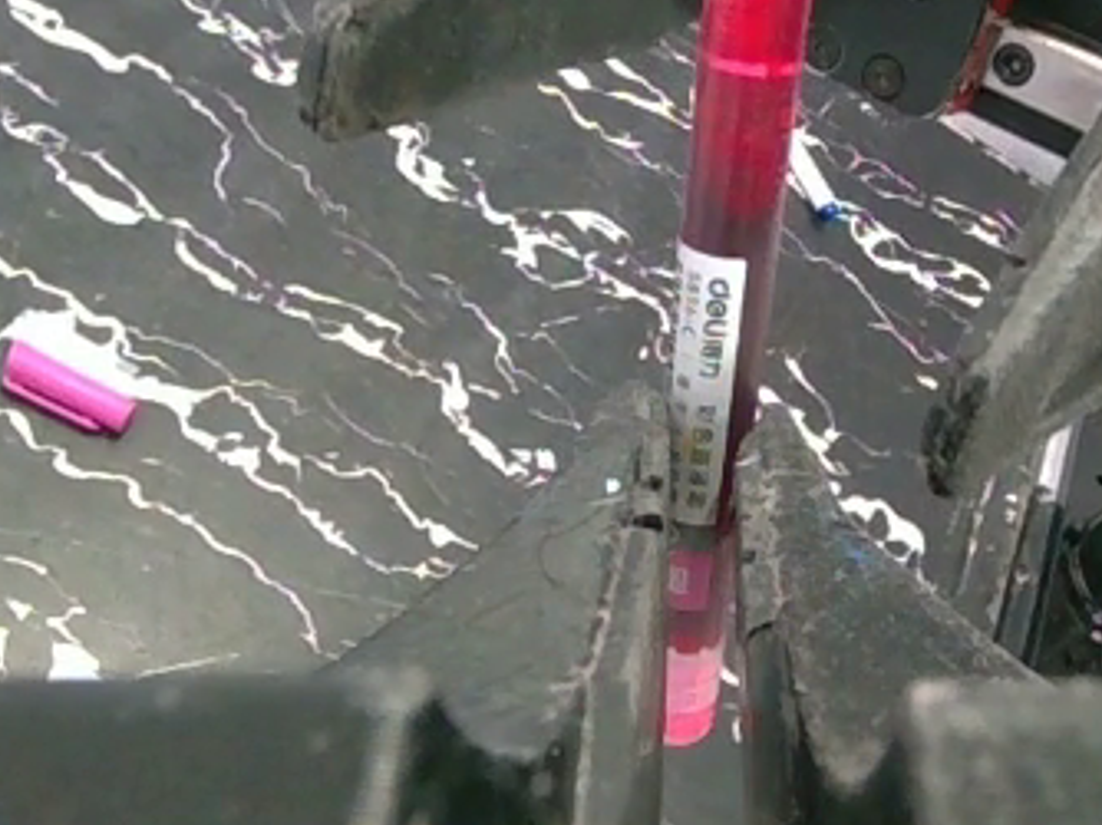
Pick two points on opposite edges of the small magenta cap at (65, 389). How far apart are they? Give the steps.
Physical size ≈ 4.1 cm
Opposite edges: (6, 362), (129, 420)
Size in pixels = √((129 - 6)² + (420 - 362)²) = 136 px
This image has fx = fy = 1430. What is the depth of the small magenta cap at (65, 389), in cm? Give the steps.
Depth = focal length · physical size / size in pixels = 1430 · 4.1 / 136 = 43.1 cm
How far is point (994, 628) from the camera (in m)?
0.58
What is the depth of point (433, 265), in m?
0.55
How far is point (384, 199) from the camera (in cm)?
56.1
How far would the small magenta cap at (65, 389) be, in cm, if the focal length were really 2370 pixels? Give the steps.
Depth = focal length · physical size / size in pixels = 2370 · 4.1 / 136 = 71.4 cm
